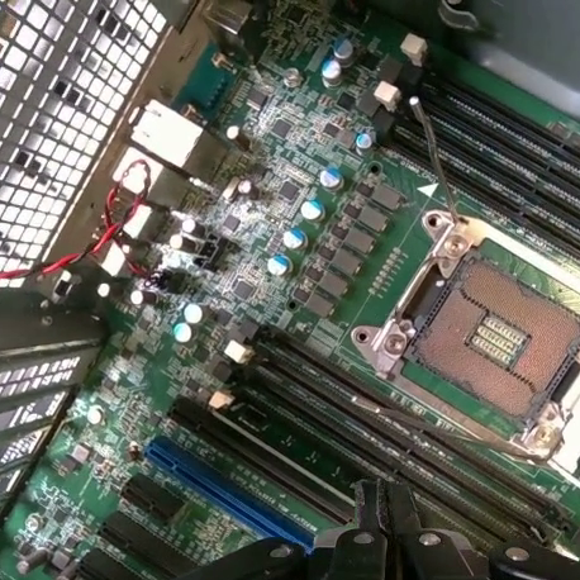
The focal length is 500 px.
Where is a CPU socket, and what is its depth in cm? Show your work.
Position in the image: (503, 346)
Opposite edges: (452, 425), (549, 260)
Span in the image = sqrt((549 - 452)**2 + (425 - 260)**2) = 191 px
Actual span ~ 7.8 cm
Depth = focal length * actual span / span in the image = 500 * 7.8 / 191 = 20.4 cm
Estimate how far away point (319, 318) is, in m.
0.211
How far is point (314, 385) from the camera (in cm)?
20.8
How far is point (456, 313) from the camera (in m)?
0.203
